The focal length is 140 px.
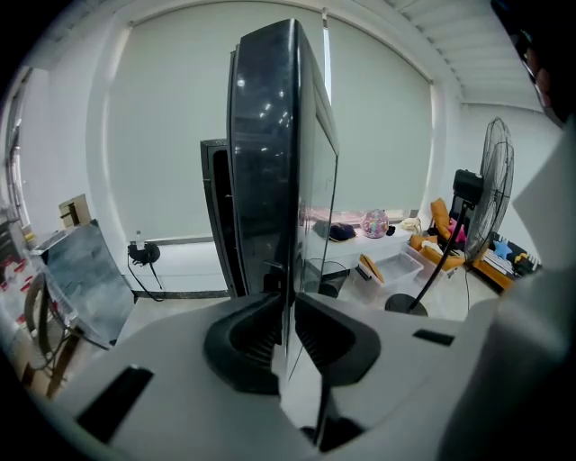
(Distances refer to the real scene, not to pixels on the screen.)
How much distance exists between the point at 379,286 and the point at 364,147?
1130 mm

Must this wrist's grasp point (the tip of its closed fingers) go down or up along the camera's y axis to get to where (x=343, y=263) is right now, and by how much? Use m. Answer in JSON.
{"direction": "down", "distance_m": 0.259}

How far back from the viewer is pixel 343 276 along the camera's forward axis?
112.6cm

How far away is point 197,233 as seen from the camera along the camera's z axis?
964 mm

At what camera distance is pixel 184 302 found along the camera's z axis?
863 mm

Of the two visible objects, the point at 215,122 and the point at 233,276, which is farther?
the point at 215,122

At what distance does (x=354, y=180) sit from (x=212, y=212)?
1119 millimetres

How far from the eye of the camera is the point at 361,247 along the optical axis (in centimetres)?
111.0

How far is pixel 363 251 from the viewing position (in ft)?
3.69

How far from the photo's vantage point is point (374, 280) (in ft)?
2.88

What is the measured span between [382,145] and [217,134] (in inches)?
53.51

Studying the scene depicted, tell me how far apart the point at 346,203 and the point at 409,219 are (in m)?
1.12

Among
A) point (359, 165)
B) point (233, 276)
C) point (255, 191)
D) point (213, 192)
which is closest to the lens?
point (255, 191)

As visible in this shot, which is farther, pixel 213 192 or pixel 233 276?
pixel 233 276

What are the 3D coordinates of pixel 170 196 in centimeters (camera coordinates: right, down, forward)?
(-84.1, -22.2, 76.9)

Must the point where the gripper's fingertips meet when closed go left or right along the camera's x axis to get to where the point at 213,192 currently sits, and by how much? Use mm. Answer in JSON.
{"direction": "left", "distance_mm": 217}

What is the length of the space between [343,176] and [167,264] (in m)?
1.53

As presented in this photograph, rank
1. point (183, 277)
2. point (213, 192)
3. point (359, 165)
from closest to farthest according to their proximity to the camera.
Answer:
point (213, 192) → point (183, 277) → point (359, 165)

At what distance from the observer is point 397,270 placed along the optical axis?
1.20m

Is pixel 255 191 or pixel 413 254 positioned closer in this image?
pixel 255 191

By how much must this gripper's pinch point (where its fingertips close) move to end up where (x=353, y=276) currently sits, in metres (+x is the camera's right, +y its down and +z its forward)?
(0.591, 0.404, 1.044)

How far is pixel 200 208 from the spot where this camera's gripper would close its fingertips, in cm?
103.2

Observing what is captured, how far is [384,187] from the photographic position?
1193mm

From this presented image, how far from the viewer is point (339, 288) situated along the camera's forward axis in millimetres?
1043

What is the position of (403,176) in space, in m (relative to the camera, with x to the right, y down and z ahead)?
(1.293, -0.588, 1.204)

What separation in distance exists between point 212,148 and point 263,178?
330mm

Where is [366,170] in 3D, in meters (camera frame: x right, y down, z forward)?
(0.696, -0.515, 1.063)
